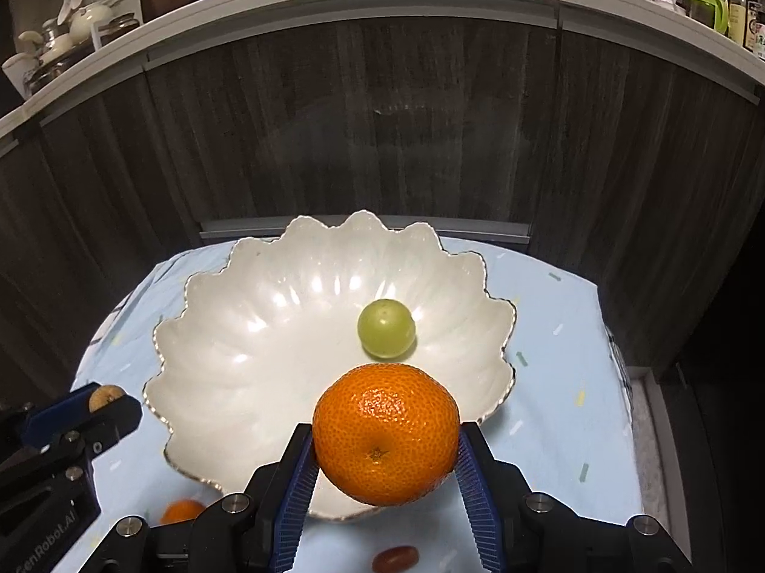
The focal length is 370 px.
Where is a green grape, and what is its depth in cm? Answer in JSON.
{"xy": [386, 327], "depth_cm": 29.4}
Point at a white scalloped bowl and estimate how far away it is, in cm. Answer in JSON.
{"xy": [260, 342], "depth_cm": 33.9}
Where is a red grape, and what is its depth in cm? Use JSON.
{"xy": [394, 559], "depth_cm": 20.6}
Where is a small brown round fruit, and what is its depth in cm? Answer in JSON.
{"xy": [105, 397], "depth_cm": 14.2}
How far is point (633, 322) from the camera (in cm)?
64.5
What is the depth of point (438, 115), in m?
0.430
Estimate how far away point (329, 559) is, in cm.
21.8
